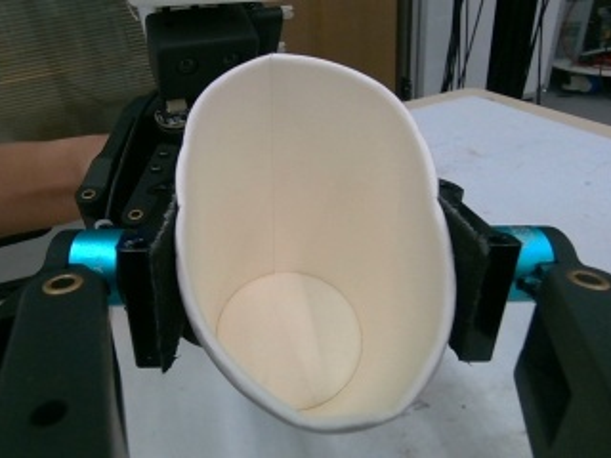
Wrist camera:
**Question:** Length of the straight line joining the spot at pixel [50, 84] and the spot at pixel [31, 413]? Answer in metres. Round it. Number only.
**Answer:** 2.30

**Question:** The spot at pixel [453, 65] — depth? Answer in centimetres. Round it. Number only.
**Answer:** 126

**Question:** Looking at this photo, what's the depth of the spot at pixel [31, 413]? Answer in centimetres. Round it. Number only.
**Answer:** 4

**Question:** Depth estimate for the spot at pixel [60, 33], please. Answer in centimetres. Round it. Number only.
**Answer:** 179

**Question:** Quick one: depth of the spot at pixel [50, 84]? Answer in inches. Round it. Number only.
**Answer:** 74

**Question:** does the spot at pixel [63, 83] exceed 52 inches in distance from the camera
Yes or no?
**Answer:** Yes

